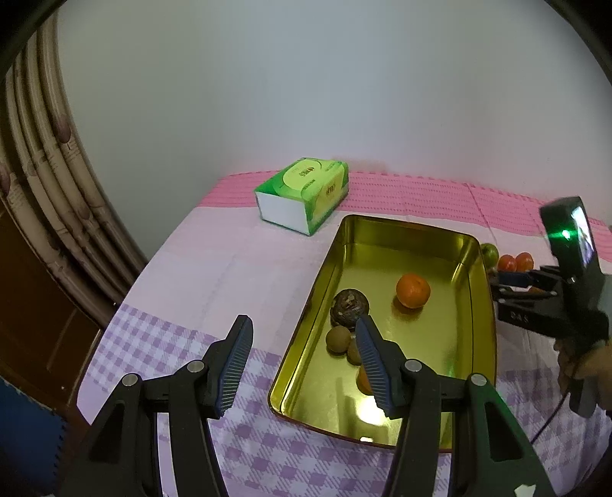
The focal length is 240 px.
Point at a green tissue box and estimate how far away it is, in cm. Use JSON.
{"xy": [302, 194], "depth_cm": 30.4}
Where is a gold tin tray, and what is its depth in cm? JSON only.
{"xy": [451, 333], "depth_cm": 20.4}
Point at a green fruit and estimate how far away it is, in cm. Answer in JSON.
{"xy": [489, 250], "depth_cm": 23.3}
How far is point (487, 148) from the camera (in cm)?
32.8
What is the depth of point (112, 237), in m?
0.772
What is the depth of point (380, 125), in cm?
37.7
